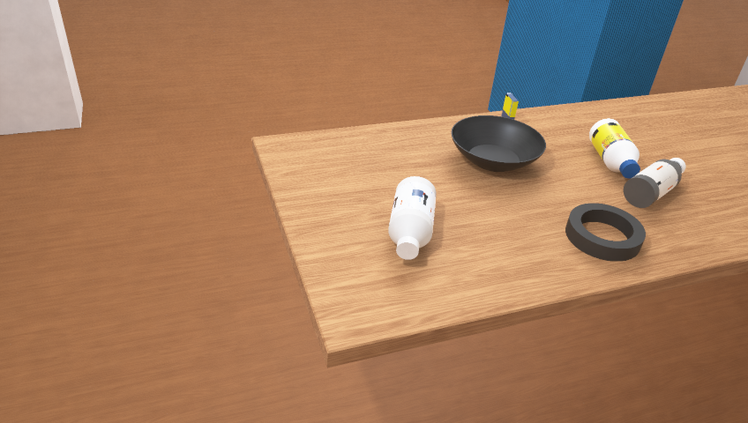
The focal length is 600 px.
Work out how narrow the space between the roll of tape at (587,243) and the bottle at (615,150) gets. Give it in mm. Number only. 110
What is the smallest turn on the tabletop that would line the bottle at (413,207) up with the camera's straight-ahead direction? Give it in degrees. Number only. 5
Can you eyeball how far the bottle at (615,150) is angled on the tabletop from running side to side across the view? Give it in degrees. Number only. 88
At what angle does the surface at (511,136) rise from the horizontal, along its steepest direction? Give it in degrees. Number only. 45
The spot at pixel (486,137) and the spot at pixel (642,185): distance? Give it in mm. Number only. 282
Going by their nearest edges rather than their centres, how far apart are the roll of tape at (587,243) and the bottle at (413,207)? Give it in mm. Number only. 201
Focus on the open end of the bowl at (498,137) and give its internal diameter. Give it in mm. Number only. 160
